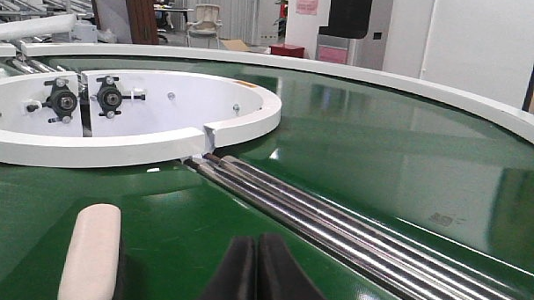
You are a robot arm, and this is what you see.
### What is the fingertip distance to the broom?
My estimate: 221 millimetres.

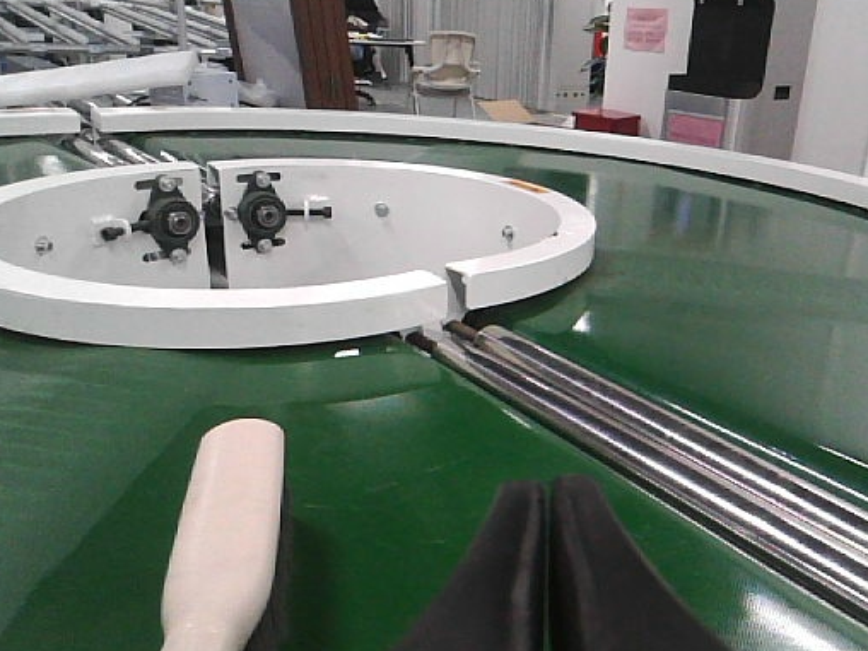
### What is the fingertip distance to the broom?
My estimate: 213 millimetres.

